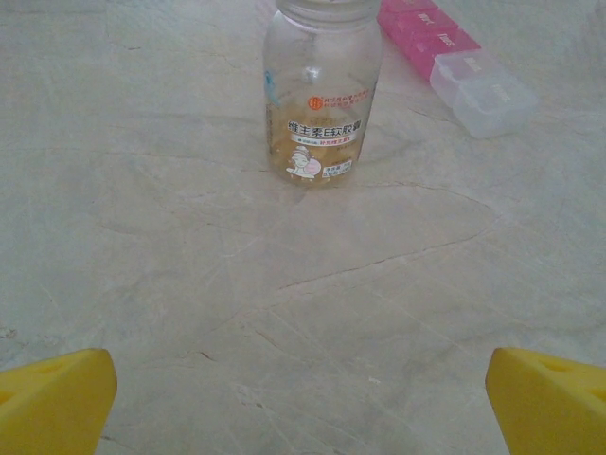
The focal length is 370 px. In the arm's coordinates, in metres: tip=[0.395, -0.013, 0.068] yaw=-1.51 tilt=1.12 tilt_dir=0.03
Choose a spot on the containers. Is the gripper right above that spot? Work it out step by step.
Containers: at (459, 59)
Spot straight below the gripper: (291, 413)
Error right in the picture: about 0.103 m
Error up in the picture: about 0.196 m
Picture right, in the arm's axes = (cos(yaw), sin(yaw)) = (cos(-1.51), sin(-1.51)) = (0.061, -0.998)
Picture up, in the arm's axes = (-sin(yaw), cos(yaw)) = (0.998, 0.061)
Move = error right * picture right + error up * picture up = 0.103 * (0.061, -0.998) + 0.196 * (0.998, 0.061) = (0.202, -0.091) m
Goal = tip + move = (0.395, -0.013) + (0.202, -0.091) = (0.597, -0.104) m
Distance to move = sqrt(0.202^2 + (-0.091)^2) = 0.222 m
Lined up (within 0.02 m)? 0.222 >= 0.02, so no
